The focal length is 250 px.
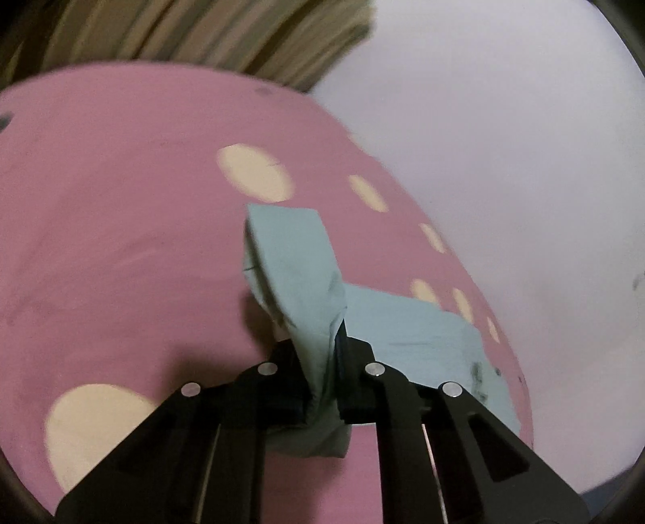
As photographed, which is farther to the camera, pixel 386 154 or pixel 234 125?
pixel 386 154

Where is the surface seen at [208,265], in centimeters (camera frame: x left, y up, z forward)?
(8.9, -0.4, 17.6)

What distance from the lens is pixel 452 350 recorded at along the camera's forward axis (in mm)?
350

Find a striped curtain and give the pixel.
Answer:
(201,36)

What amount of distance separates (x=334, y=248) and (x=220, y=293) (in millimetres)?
168

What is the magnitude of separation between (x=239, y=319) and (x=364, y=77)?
867 millimetres

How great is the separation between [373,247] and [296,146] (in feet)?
0.746

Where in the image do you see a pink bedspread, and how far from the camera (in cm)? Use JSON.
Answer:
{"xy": [120, 250], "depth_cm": 12.8}

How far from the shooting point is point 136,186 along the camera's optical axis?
159mm

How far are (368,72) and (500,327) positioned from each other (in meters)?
1.088

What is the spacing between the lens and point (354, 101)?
0.728 m

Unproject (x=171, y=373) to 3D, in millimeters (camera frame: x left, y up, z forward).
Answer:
(91, -68, 116)

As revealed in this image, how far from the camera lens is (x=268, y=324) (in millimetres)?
186

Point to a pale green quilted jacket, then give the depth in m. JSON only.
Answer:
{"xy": [407, 322], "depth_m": 0.306}

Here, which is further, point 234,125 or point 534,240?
point 534,240

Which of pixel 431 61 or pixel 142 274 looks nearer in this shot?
pixel 142 274

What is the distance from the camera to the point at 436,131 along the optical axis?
2.171 feet

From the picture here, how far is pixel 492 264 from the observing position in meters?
0.739

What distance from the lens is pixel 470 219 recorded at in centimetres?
72.5

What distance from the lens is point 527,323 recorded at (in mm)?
737
